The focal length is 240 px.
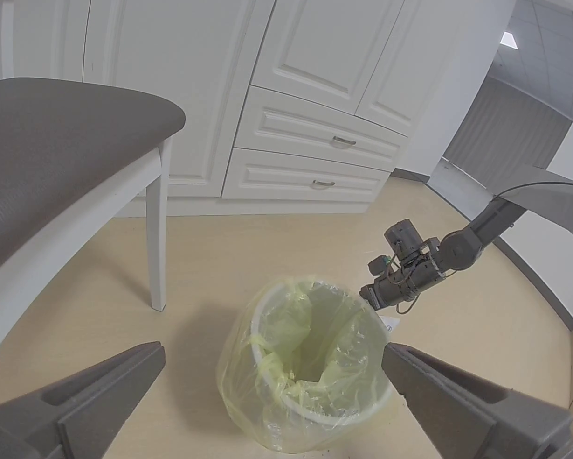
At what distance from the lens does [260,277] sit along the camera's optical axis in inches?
27.19

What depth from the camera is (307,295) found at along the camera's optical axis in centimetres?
39.1

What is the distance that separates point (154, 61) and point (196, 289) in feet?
1.813

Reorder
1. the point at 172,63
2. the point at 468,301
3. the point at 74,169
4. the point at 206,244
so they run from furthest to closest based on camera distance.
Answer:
the point at 468,301, the point at 206,244, the point at 172,63, the point at 74,169

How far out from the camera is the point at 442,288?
38.60 inches

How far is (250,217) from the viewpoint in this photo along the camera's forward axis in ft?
2.920

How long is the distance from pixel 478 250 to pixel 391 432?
46.3 centimetres

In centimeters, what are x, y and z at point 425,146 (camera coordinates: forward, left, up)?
(209.2, -134.5, 79.0)

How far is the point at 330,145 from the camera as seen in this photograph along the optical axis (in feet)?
2.717

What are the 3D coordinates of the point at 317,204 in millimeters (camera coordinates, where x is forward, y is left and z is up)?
(1033, -133, 106)

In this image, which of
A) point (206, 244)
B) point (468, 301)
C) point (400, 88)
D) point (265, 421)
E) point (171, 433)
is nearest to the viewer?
point (265, 421)

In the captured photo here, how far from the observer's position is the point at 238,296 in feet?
1.996

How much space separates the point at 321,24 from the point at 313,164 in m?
0.453

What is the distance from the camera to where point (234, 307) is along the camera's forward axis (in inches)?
22.78

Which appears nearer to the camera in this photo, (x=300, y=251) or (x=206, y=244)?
(x=206, y=244)

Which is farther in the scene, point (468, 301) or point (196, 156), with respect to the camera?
point (468, 301)

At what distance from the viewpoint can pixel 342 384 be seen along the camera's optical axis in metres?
0.276

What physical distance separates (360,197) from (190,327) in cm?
92.6

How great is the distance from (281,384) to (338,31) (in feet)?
2.651

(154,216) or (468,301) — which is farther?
(468,301)

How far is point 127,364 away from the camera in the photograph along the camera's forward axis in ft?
0.220

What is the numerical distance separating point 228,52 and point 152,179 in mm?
420

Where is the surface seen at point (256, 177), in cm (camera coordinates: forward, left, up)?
(78.4, 9.9, 17.1)
